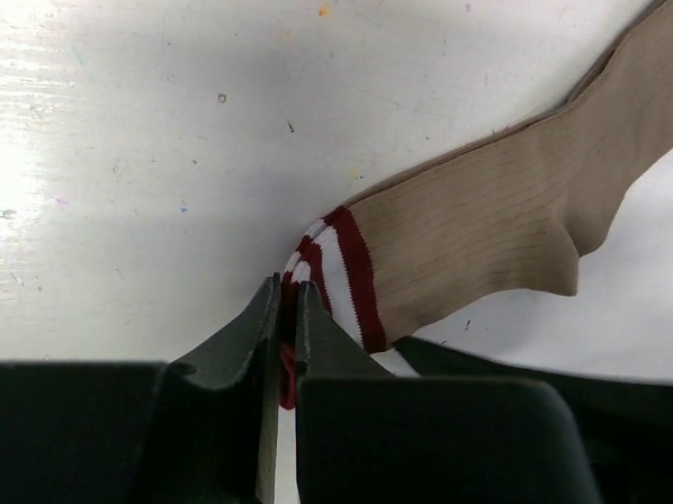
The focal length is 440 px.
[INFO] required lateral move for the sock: right
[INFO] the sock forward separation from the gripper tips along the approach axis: 0.060m
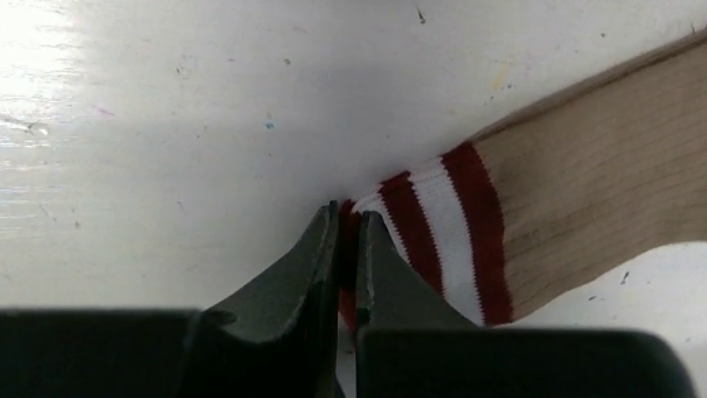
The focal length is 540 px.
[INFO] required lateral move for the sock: right
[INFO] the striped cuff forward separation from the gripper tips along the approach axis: 0.013m
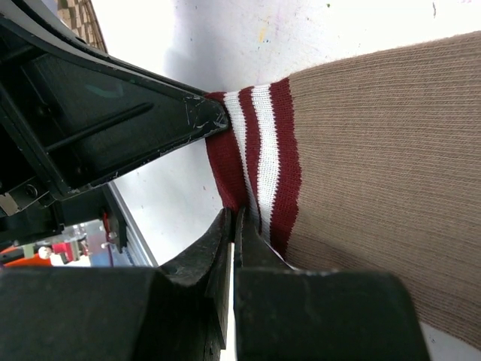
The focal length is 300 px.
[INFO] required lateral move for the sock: right
